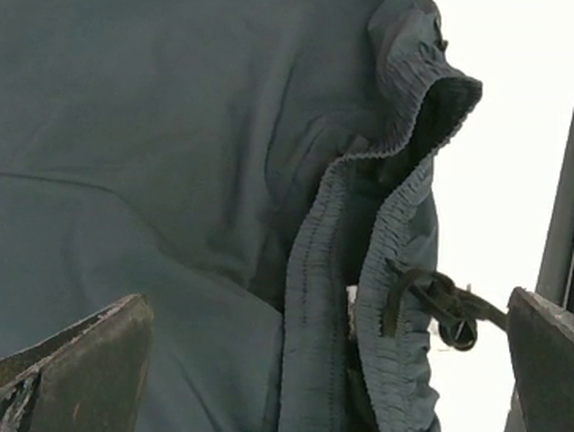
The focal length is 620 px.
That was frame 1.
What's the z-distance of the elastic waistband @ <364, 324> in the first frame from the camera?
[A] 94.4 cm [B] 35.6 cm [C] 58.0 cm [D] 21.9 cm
[B]
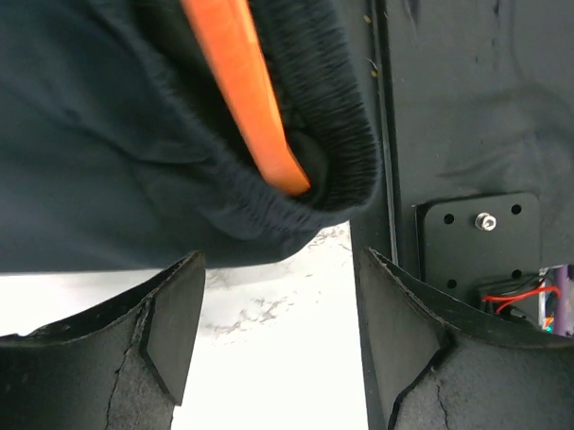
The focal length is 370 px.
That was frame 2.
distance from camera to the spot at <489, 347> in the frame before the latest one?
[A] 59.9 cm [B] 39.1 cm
[B]
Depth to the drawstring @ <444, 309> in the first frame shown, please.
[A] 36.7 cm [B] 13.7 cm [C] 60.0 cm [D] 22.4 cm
[A]
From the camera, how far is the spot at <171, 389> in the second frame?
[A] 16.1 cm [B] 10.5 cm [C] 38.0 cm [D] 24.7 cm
[B]
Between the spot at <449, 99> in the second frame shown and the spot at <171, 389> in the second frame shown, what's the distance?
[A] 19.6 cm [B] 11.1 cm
[A]
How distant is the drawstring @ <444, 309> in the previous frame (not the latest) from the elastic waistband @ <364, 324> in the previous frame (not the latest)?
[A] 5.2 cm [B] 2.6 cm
[A]
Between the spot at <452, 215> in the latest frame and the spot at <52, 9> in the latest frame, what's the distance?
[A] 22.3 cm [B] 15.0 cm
[A]
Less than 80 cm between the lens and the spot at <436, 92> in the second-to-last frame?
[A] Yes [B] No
[A]
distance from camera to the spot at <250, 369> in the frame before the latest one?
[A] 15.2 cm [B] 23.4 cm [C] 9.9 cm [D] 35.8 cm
[D]
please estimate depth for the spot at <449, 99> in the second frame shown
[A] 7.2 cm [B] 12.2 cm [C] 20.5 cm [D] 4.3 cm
[C]
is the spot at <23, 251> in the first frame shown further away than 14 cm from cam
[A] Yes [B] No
[A]
